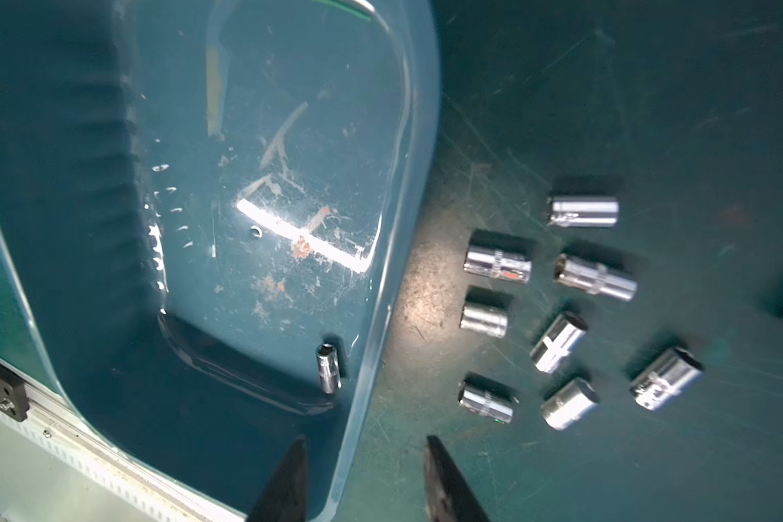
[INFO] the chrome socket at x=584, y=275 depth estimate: 13.4 cm
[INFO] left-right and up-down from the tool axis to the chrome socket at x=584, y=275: right: 8.8 cm; up: 2.8 cm
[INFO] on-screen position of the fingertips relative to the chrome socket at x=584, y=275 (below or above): below
